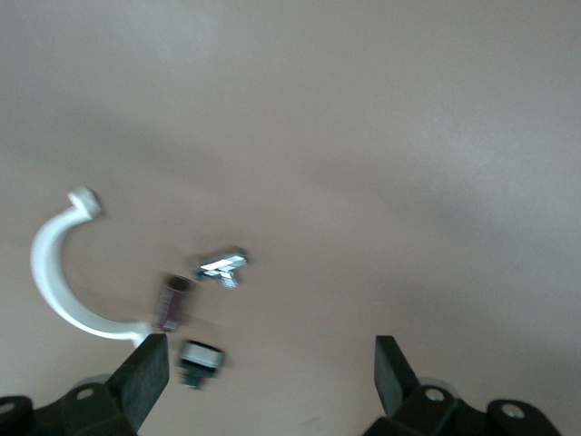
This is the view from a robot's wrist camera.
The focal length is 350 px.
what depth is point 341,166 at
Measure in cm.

36.8

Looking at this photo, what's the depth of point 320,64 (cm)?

33.7

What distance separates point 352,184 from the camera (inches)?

14.7

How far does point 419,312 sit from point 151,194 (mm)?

340

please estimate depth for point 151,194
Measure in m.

0.383

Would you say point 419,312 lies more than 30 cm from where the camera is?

yes

